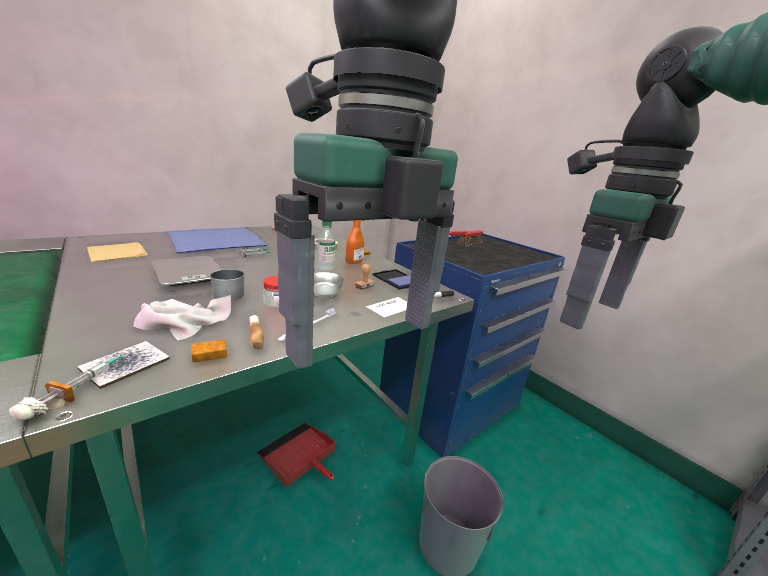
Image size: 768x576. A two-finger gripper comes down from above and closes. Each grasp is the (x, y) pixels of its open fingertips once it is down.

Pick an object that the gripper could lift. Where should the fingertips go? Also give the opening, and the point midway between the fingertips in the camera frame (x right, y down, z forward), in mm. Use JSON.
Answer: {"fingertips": [[40, 389], [47, 420]], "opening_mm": 86, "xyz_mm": [-508, 173, 494]}

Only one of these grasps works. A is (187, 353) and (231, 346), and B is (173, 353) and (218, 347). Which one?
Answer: A

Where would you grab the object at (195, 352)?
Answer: [[184, 357], [235, 351]]

